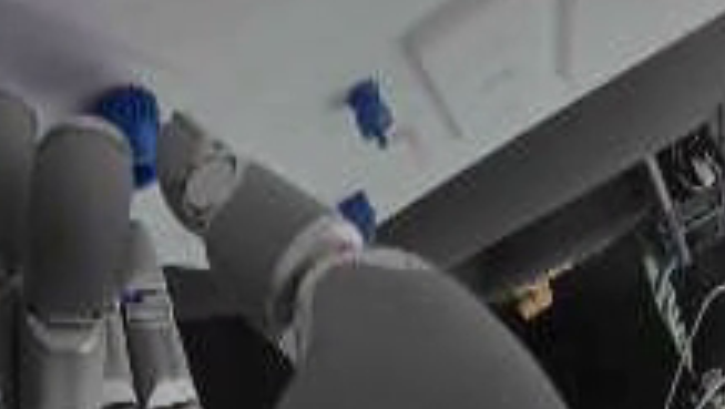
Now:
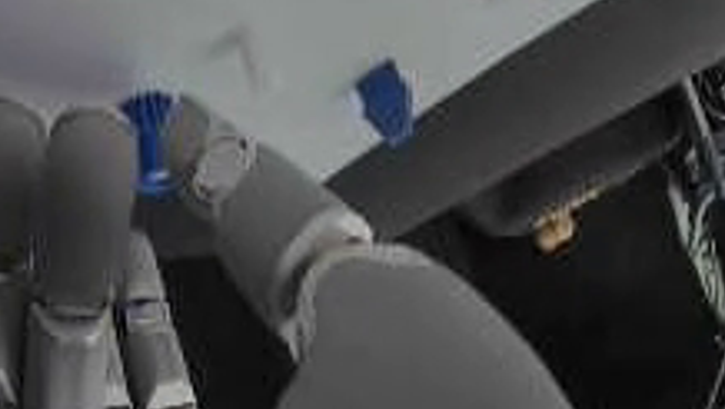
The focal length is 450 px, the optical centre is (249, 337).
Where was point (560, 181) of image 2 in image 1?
[536, 254]
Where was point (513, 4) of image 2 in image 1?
[447, 151]
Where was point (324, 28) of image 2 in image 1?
[316, 179]
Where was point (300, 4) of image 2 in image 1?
[302, 169]
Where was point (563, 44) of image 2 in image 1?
[500, 161]
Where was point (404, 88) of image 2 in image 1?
[369, 210]
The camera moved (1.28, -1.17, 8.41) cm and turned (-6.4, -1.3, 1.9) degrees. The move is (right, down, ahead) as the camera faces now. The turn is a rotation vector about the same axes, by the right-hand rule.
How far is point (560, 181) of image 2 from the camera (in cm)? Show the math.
Same point in image 1: (536, 254)
Lens distortion: too large to triangulate
Depth by eye: about 99.6 cm
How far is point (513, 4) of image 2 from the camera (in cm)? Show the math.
Same point in image 1: (447, 151)
Lens distortion: too large to triangulate
Depth by eye: about 14.5 cm
